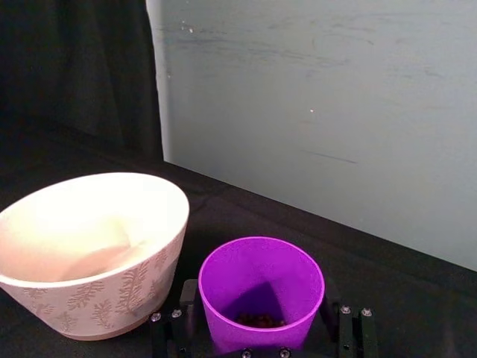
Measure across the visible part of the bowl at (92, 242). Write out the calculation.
Actual size ≈ 13.2 cm
Edge pixels: (94, 174), (94, 339)
Size in pixels = 339 − 174 = 165 px
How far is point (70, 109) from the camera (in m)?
0.746
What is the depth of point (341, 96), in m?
0.581
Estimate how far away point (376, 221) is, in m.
0.651
